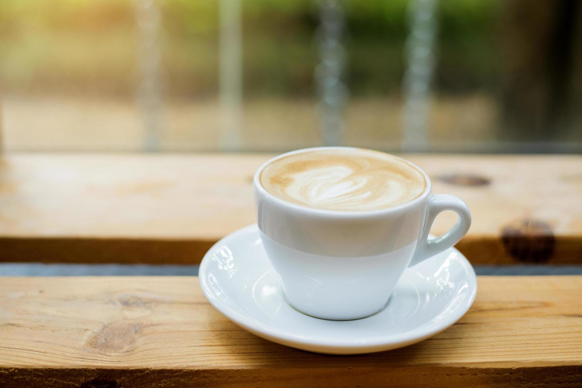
Question: From where this photo was taken, how far away is the cup handle, in centimeters? Reply in plain English.
Answer: The depth of the cup handle is 49.1 centimetres.

Question: What's the distance from my viewpoint to the cup rim, in centimeters? Reply in plain English.
Answer: From the lens, the cup rim is about 44.4 centimetres away.

Question: How much distance lies between the cup handle at (447, 236) and the white saucer at (290, 327), point to point, in centimeters? Reply in plain English.
Answer: The Euclidean distance from the cup handle at (447, 236) to the white saucer at (290, 327) measures 10.5 centimetres.

Question: What depth would a depth sensor at the camera report for the white saucer, in centimeters? Reply in plain English.
Answer: The white saucer lies at roughly 46.4 centimetres from the camera.

